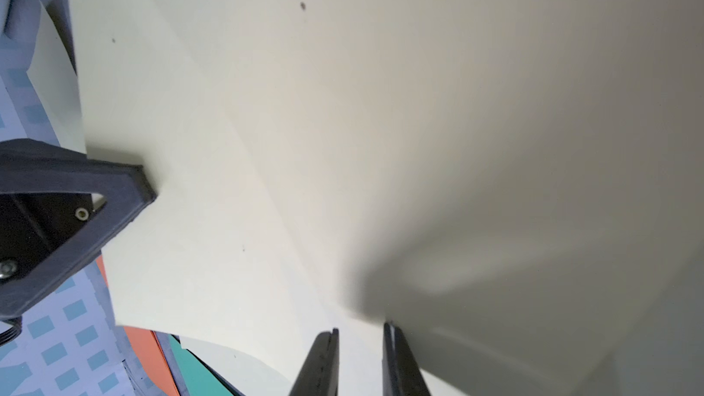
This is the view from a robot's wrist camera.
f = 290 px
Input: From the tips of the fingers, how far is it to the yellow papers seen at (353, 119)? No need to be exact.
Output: Estimated at 7 cm.
